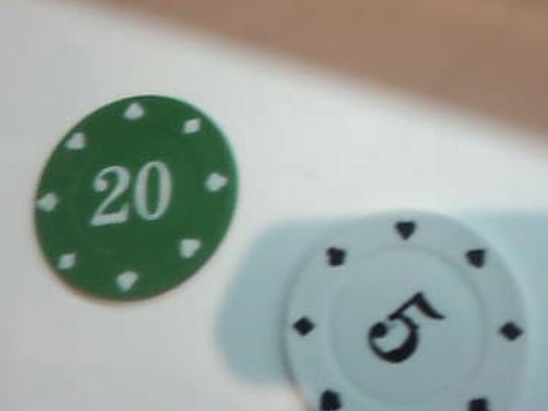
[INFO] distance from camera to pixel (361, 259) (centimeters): 11.4
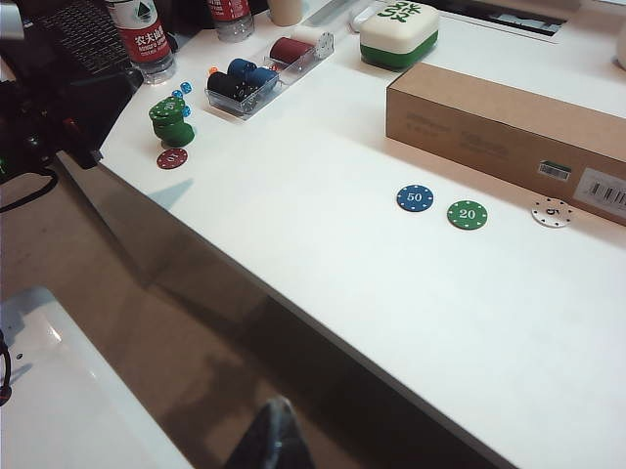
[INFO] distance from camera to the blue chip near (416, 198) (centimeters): 47.5
